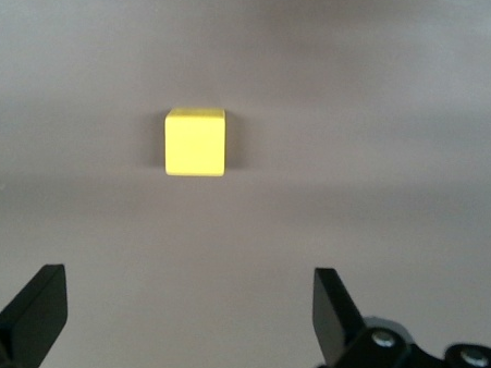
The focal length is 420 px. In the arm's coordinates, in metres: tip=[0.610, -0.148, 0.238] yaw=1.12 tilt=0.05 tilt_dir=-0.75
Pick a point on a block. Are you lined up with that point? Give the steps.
Block: pixel (195, 142)
Going straight down, the gripper lands at: (209, 158)
Error right in the image ≈ -0.012 m
Error up in the image ≈ 0.014 m
Image right, in the arm's axes = (cos(yaw), sin(yaw)) = (cos(1.12), sin(1.12)) = (0.436, 0.900)
Image up, in the arm's axes = (-sin(yaw), cos(yaw)) = (-0.900, 0.436)
Move = error right · image right + error up · image up = -0.012 · (0.436, 0.900) + 0.014 · (-0.900, 0.436) = (-0.018, -0.005) m
Goal = tip + move = (0.610, -0.148) + (-0.018, -0.005) = (0.592, -0.153) m
Distance to move = √((-0.018)² + (-0.005)²) = 0.019 m
Lined up (within 0.02 m)? 0.019 < 0.02, so yes
